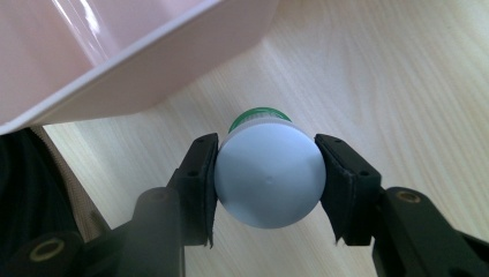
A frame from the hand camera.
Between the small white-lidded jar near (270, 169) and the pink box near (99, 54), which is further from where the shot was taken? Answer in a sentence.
The pink box is further.
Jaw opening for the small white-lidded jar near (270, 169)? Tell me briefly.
The small white-lidded jar near (270, 169): about 0.036 meters.
